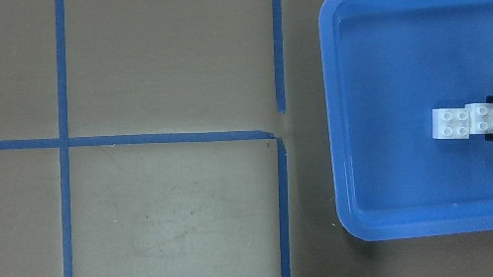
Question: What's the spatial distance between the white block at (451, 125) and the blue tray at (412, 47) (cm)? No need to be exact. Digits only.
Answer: 10

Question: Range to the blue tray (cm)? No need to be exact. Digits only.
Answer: 51

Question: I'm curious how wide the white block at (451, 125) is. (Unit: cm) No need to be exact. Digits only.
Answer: 4

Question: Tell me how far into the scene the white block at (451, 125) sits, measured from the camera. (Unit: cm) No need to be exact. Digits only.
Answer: 49

